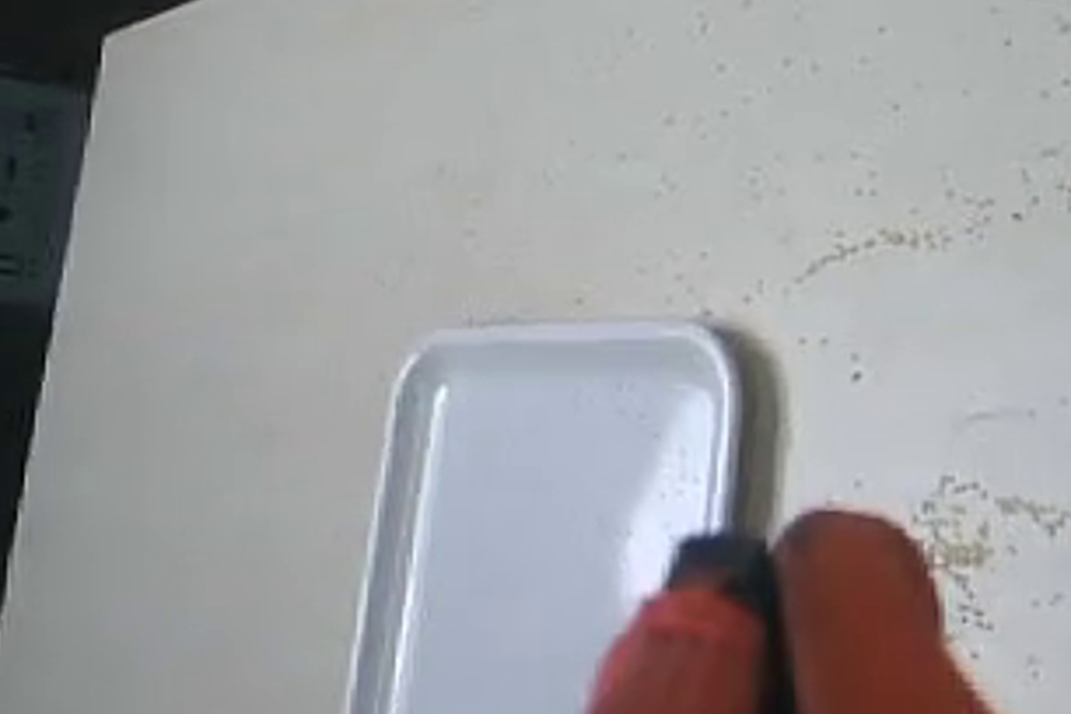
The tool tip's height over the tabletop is 0.26 meters.
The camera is 0.35 meters above the tabletop.
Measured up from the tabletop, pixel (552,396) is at 0.00 meters.
